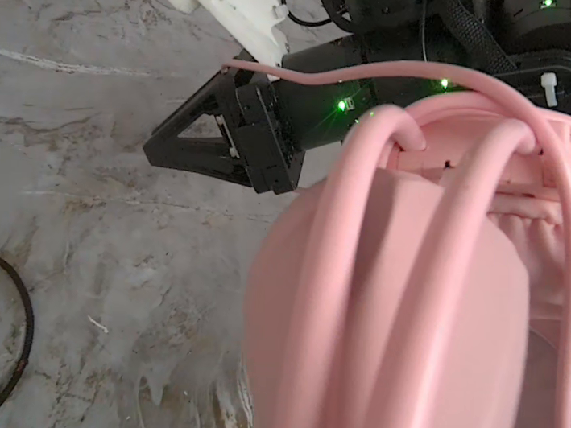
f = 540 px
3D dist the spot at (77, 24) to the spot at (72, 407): 35.2cm.
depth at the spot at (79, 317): 39.3cm.
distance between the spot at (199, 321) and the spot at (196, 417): 6.5cm.
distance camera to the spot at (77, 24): 54.2cm.
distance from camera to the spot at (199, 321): 42.1cm.
